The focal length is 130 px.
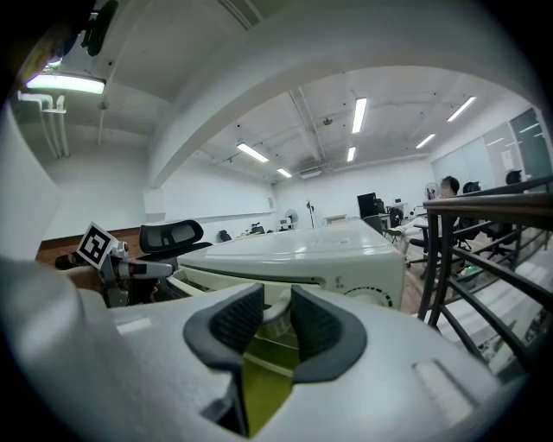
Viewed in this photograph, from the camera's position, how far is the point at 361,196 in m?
2.444

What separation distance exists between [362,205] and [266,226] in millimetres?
3962

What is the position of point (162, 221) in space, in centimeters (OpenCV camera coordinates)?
(-231.3, 4.3, 212.1)

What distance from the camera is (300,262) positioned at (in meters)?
0.129

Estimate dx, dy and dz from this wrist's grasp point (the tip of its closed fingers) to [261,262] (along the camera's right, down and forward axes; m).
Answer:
(-0.013, 0.000, 0.046)

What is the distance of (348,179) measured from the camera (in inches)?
200.61

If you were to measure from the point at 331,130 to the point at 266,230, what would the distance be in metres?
4.454

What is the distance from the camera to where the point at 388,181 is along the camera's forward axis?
4328mm

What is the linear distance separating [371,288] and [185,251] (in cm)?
82.5

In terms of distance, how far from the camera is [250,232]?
473.0 cm

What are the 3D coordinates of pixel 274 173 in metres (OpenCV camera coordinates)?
(-0.151, -2.048, 5.564)

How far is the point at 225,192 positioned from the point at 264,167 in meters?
1.937

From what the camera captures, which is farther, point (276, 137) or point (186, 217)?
point (276, 137)

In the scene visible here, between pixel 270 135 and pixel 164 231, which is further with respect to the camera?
pixel 270 135

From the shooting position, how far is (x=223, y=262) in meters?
0.166

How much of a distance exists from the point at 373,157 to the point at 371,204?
375.8 cm

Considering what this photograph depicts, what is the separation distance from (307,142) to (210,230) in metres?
4.063

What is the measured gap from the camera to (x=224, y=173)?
148.45 inches

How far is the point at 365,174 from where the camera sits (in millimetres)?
4763

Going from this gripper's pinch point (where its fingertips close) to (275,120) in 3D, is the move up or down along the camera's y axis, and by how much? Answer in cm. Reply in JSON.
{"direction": "up", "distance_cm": 243.8}

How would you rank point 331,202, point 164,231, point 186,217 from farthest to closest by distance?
point 331,202
point 186,217
point 164,231

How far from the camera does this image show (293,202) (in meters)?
6.154

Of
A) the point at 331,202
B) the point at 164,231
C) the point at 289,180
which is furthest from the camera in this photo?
the point at 289,180

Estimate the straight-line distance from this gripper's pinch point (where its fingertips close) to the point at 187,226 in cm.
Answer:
78.5

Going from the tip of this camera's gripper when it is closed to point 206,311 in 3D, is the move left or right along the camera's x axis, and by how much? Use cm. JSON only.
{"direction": "left", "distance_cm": 3.4}

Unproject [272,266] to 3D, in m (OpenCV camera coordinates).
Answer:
(-0.006, 0.054, 0.145)

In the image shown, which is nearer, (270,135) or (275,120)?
(275,120)
